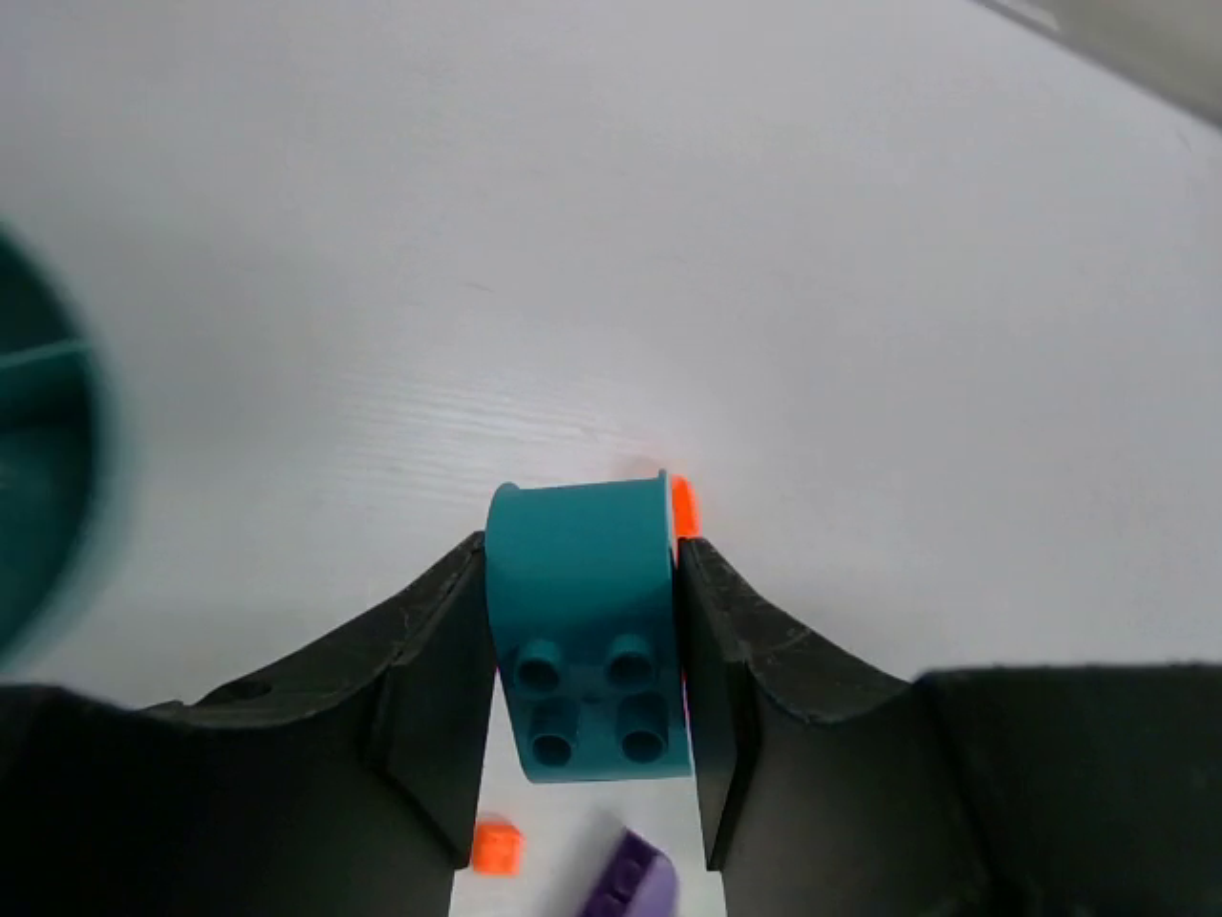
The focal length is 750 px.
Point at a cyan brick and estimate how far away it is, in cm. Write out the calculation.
Pixel: (583, 631)
Endpoints: (575, 486), (596, 779)
Size in the image = √((596 - 575)² + (779 - 486)²) = 294 px
Actual size ≈ 5.4 cm
Distance = focal length · actual size / size in the image = 750 · 5.4 / 294 = 13.8 cm
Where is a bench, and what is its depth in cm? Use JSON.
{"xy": [802, 230], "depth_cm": 41.5}
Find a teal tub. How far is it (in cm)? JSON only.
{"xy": [39, 478], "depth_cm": 23.7}
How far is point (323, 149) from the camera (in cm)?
30.3
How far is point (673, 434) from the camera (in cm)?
36.2
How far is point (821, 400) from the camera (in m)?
0.407
